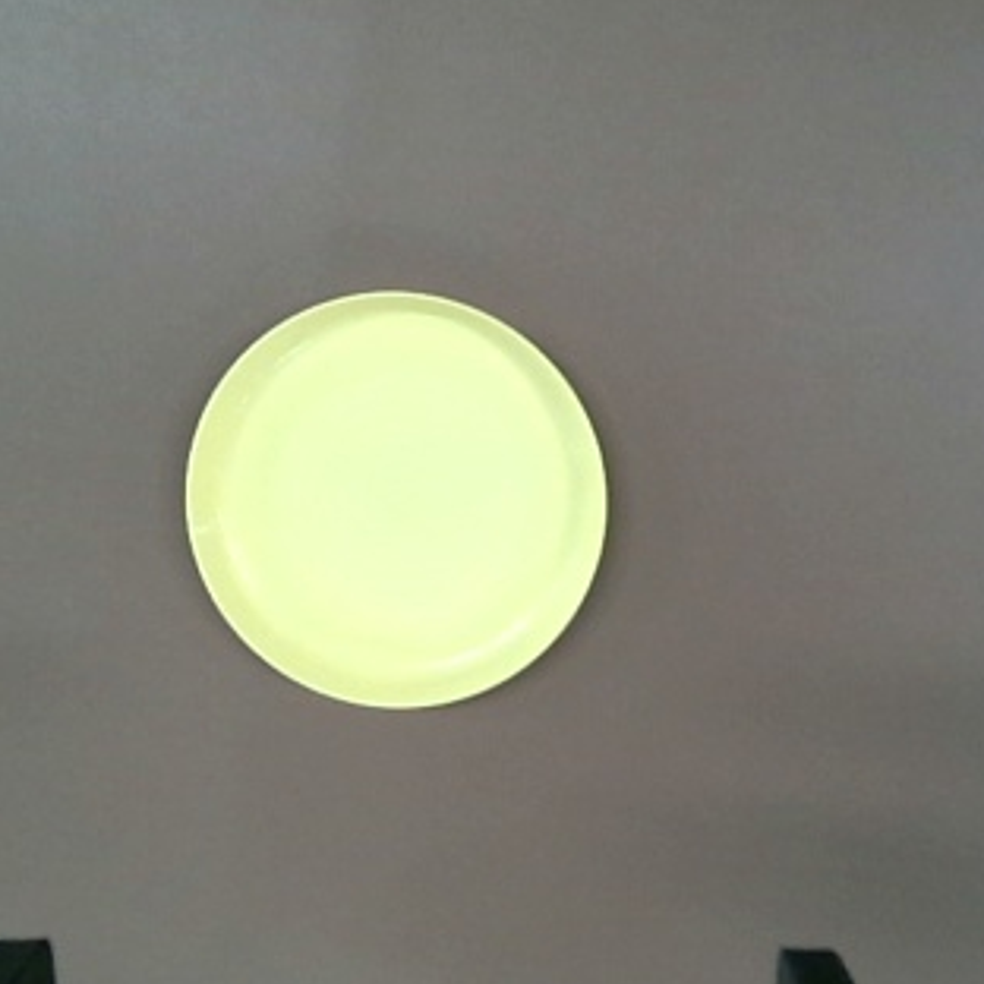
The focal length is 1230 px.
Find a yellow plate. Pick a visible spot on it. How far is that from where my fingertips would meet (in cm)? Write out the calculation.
Where the fingertips would meet: at (429, 979), depth ≈ 16.4 cm
Yellow plate: at (395, 499), depth ≈ 55.0 cm
Ahead = object depth - fingertip depth = 55.0 - 16.4 = 38.6 cm
Right of the fingertips ≈ -4.0 cm
Down from the fingertips ≈ -7.5 cm
Distance = √(ahead² + right² + down²) = √(38.6² + (-4.0)² + (-7.5)²) = 39.5 cm
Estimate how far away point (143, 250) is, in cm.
54.0
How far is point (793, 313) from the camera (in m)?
0.537
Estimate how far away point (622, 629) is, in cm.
56.4
